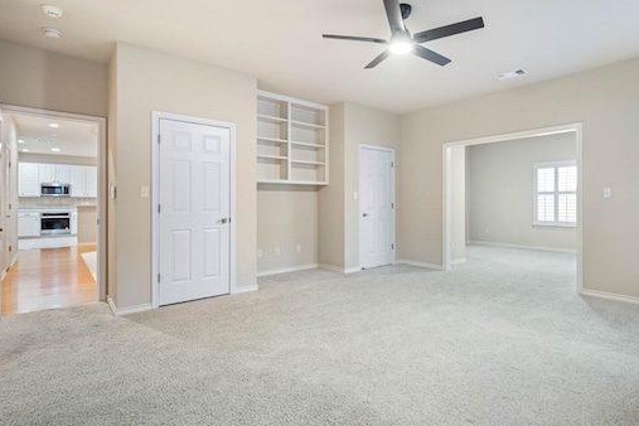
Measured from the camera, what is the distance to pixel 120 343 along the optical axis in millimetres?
3100

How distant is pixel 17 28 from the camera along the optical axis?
372 centimetres

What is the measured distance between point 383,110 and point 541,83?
2.58 metres

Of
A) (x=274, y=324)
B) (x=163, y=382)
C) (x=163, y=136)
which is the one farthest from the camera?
(x=163, y=136)

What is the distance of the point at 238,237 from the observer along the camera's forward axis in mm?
4710

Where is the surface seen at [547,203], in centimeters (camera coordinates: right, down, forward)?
(557, -23, 828)

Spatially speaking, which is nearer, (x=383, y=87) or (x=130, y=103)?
(x=130, y=103)

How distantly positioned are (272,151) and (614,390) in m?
5.08

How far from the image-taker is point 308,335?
3.14 meters

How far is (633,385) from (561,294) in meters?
2.45

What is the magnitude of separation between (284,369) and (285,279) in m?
2.98

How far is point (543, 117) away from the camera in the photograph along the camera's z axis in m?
4.68

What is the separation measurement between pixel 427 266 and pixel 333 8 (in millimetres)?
4542

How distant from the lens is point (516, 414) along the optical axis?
1862 mm

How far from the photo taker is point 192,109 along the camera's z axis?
4350 millimetres

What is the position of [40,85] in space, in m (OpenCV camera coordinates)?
(-3.01, -1.39, 4.21)

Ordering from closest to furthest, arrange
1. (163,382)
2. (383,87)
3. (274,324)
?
(163,382)
(274,324)
(383,87)

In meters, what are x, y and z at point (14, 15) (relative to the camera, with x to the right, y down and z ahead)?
(-2.70, -1.76, 3.48)

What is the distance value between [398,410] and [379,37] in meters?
3.33

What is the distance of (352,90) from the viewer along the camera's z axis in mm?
5338

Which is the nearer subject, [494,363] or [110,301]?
[494,363]

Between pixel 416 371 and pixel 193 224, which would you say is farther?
pixel 193 224

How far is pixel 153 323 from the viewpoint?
3.59 metres
